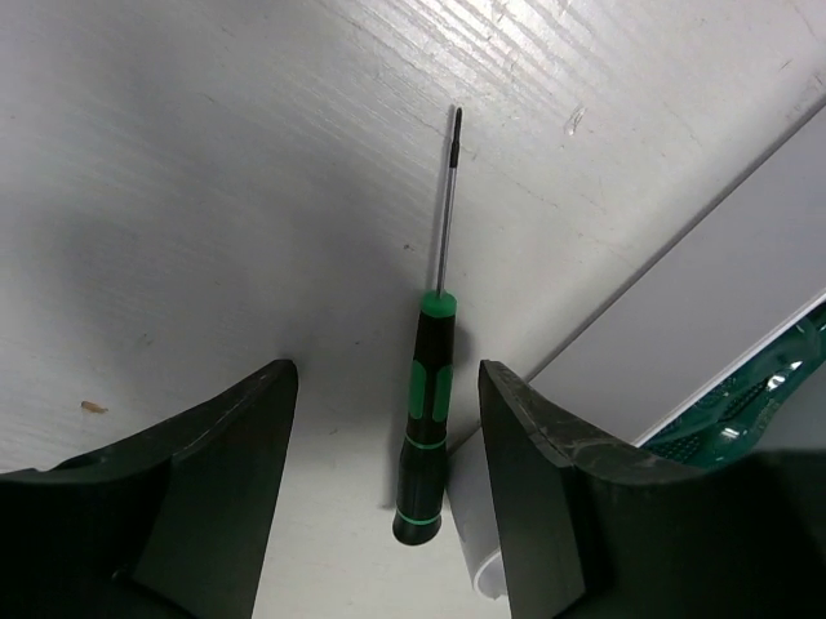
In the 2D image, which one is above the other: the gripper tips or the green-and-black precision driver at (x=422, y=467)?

the gripper tips

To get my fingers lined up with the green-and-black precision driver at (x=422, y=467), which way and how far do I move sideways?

1.2 cm to the right

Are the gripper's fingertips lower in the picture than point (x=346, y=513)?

no

